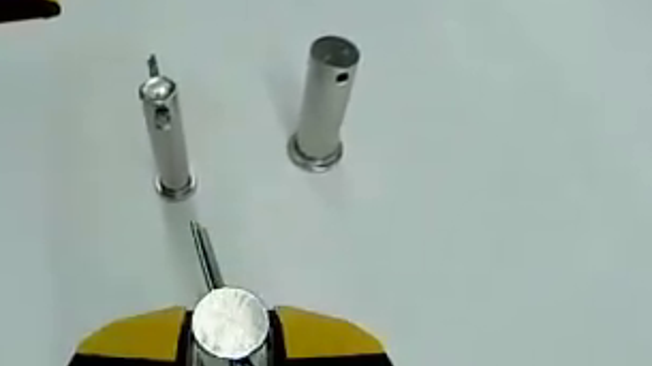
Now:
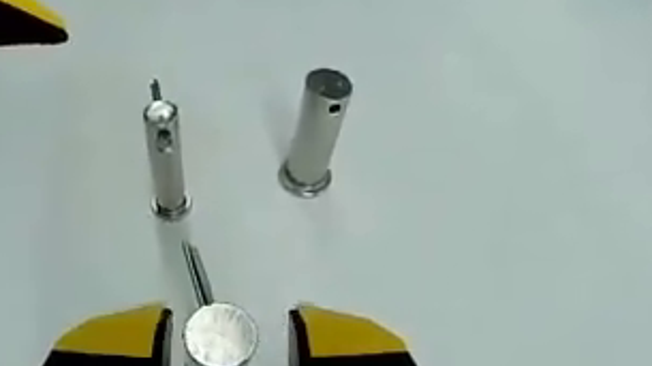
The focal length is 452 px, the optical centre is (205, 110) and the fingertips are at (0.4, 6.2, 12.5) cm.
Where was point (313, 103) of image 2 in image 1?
[320, 72]
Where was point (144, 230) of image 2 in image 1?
[148, 210]
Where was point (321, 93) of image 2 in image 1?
[327, 62]
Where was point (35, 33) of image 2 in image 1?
[27, 8]
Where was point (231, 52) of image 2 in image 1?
[234, 24]
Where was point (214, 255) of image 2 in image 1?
[223, 235]
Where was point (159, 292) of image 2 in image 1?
[166, 277]
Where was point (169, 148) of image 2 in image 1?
[168, 125]
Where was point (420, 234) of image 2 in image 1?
[431, 205]
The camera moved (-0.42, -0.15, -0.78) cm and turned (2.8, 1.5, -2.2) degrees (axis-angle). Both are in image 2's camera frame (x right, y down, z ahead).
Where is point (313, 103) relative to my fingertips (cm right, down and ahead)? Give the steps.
Same point in image 1: (320, 72)
Lens distortion: small
With the camera's turn undone = (320, 72) rotated by (-2.8, -1.5, 2.2) degrees = (308, 99)
Parallax in x = 308 - 313 = -5 px, too small to triangulate
Depth ≈ 18.2 cm
Right of the camera ≈ 4.5 cm
Down from the camera ≈ -0.3 cm
From the fingertips = (right, down, depth) - fingertips = (4.5, -0.3, 18.2) - (0.4, 6.2, 12.5) = (4.1, -6.5, 5.7) cm
Would closing now pinch that exact spot? no
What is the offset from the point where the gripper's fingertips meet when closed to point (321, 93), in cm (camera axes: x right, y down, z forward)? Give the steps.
Same point in image 1: (327, 62)
Lens distortion: small
With the camera's turn undone = (327, 62) rotated by (-2.8, -1.5, 2.2) degrees = (315, 89)
Parallax in x = 315 - 321 = -6 px, too small to triangulate
Depth ≈ 17.9 cm
Right of the camera = (x - centre x) × depth / focal length = (321 - 205) × 17.9 / 452 = 4.6 cm
Down from the camera = (y - centre y) × depth / focal length = (93 - 110) × 17.9 / 452 = -0.7 cm
From the fingertips = (right, down, depth) - fingertips = (4.6, -0.7, 17.9) - (0.4, 6.2, 12.5) = (4.2, -6.9, 5.4) cm
Would closing now pinch that exact spot? no
